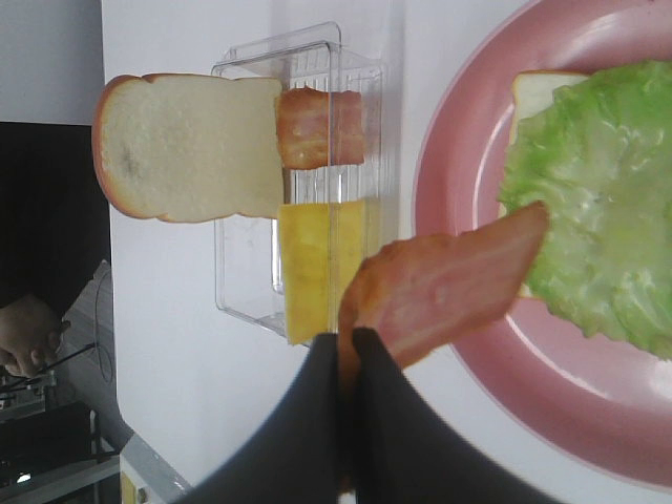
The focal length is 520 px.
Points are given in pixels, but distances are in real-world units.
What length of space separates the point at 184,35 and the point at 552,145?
38.8cm

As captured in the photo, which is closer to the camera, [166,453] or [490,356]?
[490,356]

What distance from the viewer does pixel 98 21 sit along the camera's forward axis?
27.47 inches

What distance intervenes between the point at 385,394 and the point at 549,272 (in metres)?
0.17

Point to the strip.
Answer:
[441, 284]

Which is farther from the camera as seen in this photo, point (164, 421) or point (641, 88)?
point (164, 421)

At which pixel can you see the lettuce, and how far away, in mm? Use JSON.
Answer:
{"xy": [597, 219], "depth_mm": 215}

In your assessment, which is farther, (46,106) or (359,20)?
(46,106)

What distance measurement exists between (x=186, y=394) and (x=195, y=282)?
12.8cm

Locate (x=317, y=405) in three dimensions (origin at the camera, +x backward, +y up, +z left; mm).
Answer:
(-86, -28, 3)

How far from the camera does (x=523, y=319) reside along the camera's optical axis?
0.28 m

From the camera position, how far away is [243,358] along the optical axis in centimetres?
47.5

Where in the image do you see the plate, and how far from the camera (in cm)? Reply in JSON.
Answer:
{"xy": [463, 158], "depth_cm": 28.1}

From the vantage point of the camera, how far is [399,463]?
0.227 feet

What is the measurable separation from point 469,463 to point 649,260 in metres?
0.17

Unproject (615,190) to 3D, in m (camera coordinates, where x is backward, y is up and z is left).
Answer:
(-0.210, 0.017, -0.111)

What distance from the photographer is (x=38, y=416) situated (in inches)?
115.30

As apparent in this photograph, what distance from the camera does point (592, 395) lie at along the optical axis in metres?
0.25

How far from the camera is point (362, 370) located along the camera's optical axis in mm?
98

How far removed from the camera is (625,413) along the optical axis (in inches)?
9.53
